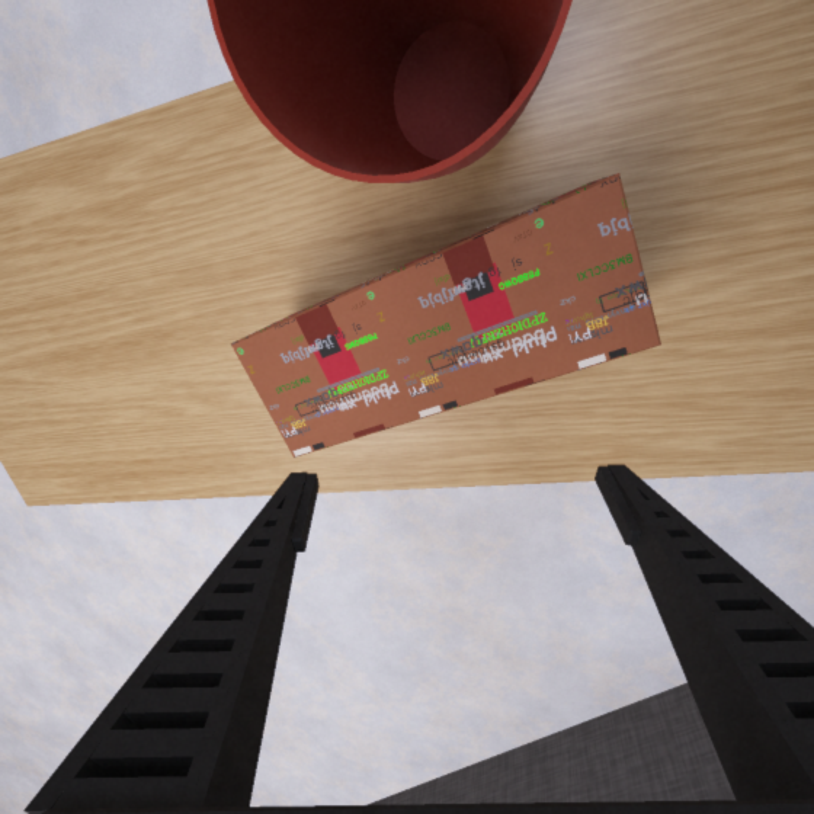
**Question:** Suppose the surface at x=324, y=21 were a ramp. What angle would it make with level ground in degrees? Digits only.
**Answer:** 83

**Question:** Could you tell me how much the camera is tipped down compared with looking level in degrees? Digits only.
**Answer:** 63

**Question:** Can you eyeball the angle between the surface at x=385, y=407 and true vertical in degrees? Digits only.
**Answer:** 90

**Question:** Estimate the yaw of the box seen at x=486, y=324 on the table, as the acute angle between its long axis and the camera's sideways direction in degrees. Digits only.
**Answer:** 24

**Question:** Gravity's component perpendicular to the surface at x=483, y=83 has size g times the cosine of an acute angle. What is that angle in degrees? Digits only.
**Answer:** 0

